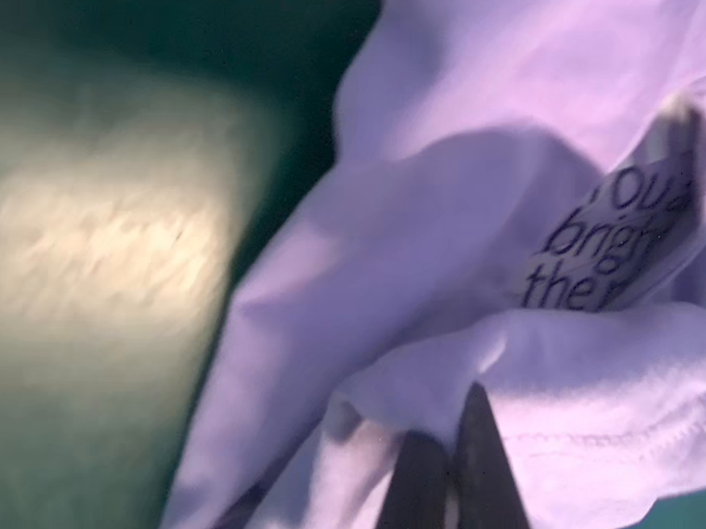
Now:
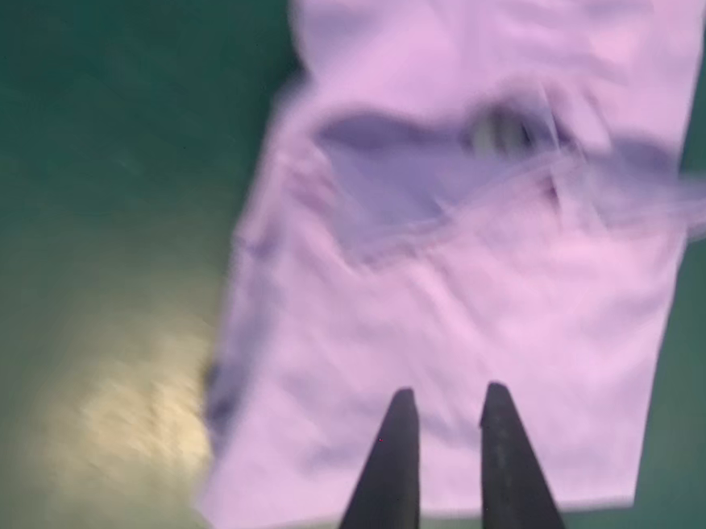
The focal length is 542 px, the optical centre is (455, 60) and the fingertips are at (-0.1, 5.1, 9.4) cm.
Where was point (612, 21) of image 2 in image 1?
out of view
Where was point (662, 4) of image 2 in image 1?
out of view
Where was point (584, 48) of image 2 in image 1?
out of view
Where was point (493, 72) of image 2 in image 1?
[705, 56]
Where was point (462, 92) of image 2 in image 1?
[655, 91]
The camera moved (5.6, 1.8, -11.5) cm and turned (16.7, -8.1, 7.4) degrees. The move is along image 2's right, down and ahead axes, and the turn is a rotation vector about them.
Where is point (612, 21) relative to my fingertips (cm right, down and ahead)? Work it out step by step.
Match in image 1: out of view, so can't triangulate
Estimated depth: about 26.5 cm
Right of the camera = (x - centre x) * depth / focal length = (612 - 455) * 26.5 / 542 = 7.7 cm
Down from the camera = (y - centre y) * depth / focal length = (21 - 60) * 26.5 / 542 = -1.9 cm
Offset = (right, down, depth) - fingertips = (7.7, -1.9, 26.5) - (-0.1, 5.1, 9.4) = (7.8, -7.0, 17.1) cm
Between the fingers? no
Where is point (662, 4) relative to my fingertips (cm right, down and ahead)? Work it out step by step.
Match in image 1: out of view, so can't triangulate
Estimated depth: about 27.6 cm
Right of the camera: about 10.6 cm
Down from the camera: about -2.7 cm
Offset = (right, down, depth) - fingertips = (10.6, -2.7, 27.6) - (-0.1, 5.1, 9.4) = (10.7, -7.8, 18.2) cm
Between the fingers? no
